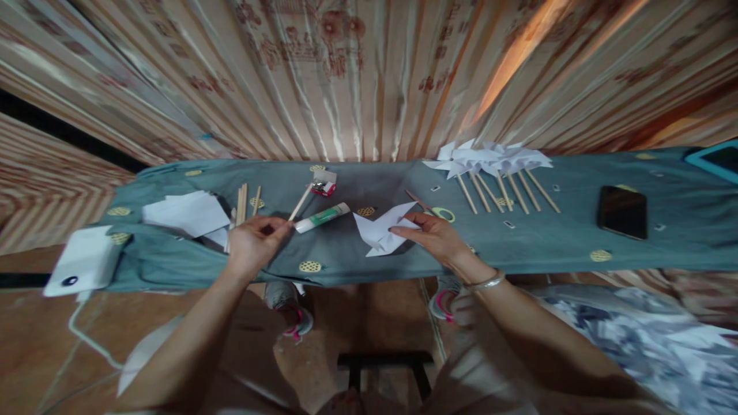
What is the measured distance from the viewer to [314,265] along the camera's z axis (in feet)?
1.105

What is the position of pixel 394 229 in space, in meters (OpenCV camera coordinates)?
(0.048, 0.035, 0.282)

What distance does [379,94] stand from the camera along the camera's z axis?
477mm

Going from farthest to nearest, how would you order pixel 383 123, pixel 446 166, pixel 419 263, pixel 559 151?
1. pixel 559 151
2. pixel 383 123
3. pixel 446 166
4. pixel 419 263

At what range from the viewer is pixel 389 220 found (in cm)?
28.3

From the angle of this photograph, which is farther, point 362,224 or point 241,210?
point 241,210

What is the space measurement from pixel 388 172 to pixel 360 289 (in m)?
0.567

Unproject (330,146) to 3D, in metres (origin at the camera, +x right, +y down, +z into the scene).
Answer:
(-0.110, -0.290, 0.615)

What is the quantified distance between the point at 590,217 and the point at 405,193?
397 mm

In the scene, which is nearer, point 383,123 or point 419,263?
point 419,263

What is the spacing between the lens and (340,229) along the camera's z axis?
38.3cm

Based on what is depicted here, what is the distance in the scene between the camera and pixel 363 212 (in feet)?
1.295

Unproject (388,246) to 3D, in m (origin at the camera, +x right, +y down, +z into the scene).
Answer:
(0.041, 0.073, 0.292)

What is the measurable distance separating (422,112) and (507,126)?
1.117 feet

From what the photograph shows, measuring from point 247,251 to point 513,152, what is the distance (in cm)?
58.3

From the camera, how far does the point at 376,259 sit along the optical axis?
13.71 inches

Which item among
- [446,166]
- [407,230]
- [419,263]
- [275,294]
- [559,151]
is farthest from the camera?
[559,151]

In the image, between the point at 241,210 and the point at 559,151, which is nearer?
the point at 241,210

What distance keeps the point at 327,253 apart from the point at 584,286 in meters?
0.609

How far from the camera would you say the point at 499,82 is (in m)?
0.512

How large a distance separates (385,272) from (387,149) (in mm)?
551

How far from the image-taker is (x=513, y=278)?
81.0 centimetres

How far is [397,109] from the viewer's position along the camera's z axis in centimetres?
52.9
